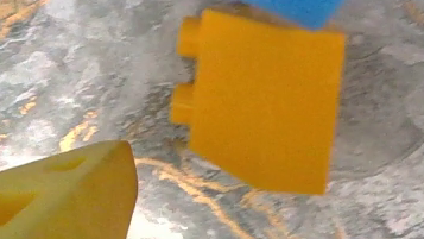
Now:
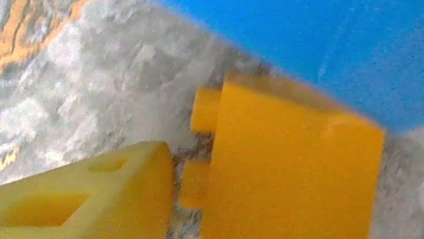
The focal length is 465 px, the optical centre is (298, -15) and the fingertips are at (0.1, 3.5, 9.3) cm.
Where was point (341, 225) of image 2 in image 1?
[310, 136]
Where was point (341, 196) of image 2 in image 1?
[311, 104]
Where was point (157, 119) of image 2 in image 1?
[152, 59]
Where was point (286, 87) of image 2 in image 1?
[264, 16]
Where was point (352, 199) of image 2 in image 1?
[321, 105]
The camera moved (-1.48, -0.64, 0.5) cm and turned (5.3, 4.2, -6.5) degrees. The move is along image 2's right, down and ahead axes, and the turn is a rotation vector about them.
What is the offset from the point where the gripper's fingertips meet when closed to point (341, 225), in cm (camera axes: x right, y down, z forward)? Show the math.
Match in image 1: (310, 136)
Lens distortion: small
Without the rotation = (310, 136) rotated by (-5.3, -4.2, 6.5) degrees = (255, 184)
Shift in x = 255 - 341 = -86 px
Pixels from centre = 255 - 298 = -43 px
Depth = (focal length * move right - pixels from centre * move ahead) / shift = (465 * (-1.48) - (-43) * 0.5) / (-86) = (-688.2 - (-21.5)) / (-86) = -666.7 / (-86) = 7.8 cm
Right of the camera = (x - centre x) * depth / focal length = (341 - 298) * 7.8 / 465 = 0.7 cm
Down from the camera = (y - centre y) * depth / focal length = (225 - (-15)) * 7.8 / 465 = 4.0 cm
Offset = (right, down, depth) - fingertips = (0.7, 4.0, 7.8) - (0.1, 3.5, 9.3) = (0.6, 0.5, -1.5) cm
Between the fingers? yes
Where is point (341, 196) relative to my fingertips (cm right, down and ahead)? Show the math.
Match in image 1: (311, 104)
Lens distortion: small
Without the rotation = (311, 104) rotated by (-5.3, -4.2, 6.5) degrees = (260, 150)
Shift in x = 260 - 341 = -81 px
Pixels from centre = 260 - 298 = -38 px
Depth = (focal length * move right - pixels from centre * move ahead) / shift = (465 * (-1.48) - (-38) * 0.5) / (-81) = (-688.2 - (-19)) / (-81) = -669.2 / (-81) = 8.3 cm
Right of the camera = (x - centre x) * depth / focal length = (341 - 298) * 8.3 / 465 = 0.8 cm
Down from the camera = (y - centre y) * depth / focal length = (196 - (-15)) * 8.3 / 465 = 3.8 cm
Offset = (right, down, depth) - fingertips = (0.8, 3.8, 8.3) - (0.1, 3.5, 9.3) = (0.7, 0.3, -1.0) cm
Between the fingers? yes
